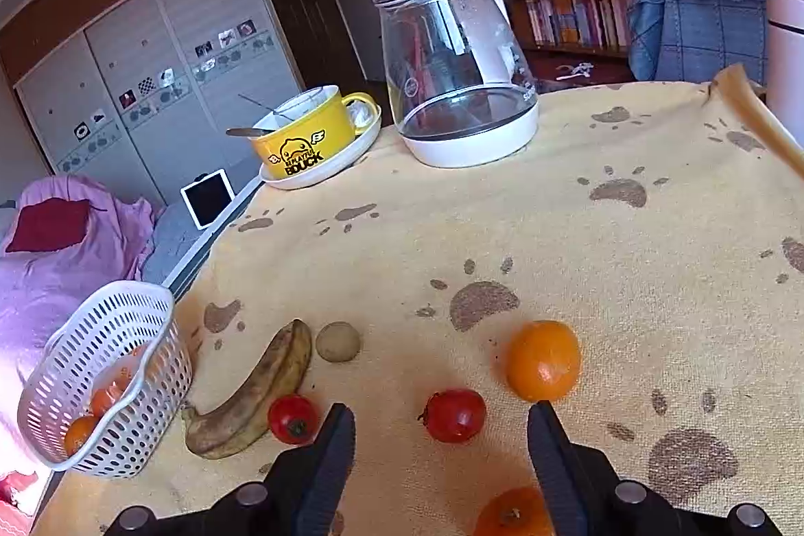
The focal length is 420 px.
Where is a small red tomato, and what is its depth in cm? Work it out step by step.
Location: (453, 416)
Endpoints: (420, 415), (485, 415)
Span in pixels = 485 - 420 = 65 px
Real span ≈ 3.1 cm
Depth = focal length · real span / span in pixels = 420 · 3.1 / 65 = 20.0 cm
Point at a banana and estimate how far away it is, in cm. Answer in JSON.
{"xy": [229, 428], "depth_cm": 22.2}
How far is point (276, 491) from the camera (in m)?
0.078
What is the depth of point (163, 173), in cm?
297.3
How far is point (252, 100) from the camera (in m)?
3.028
